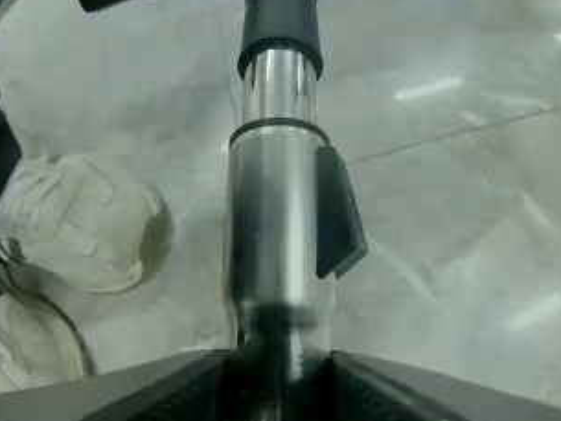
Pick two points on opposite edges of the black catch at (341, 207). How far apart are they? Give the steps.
True size ~ 4.7 cm
Opposite edges: (341, 157), (341, 274)
Apparent size = 274 - 157 = 117 px
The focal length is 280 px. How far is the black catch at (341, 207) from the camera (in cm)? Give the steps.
Distance = focal length * true size / apparent size = 280 * 4.7 / 117 = 11.2 cm
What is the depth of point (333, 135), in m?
0.24
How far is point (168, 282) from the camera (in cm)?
22.6
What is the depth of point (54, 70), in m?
0.39
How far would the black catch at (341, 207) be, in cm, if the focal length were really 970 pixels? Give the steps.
Distance = focal length * true size / apparent size = 970 * 4.7 / 117 = 39.0 cm
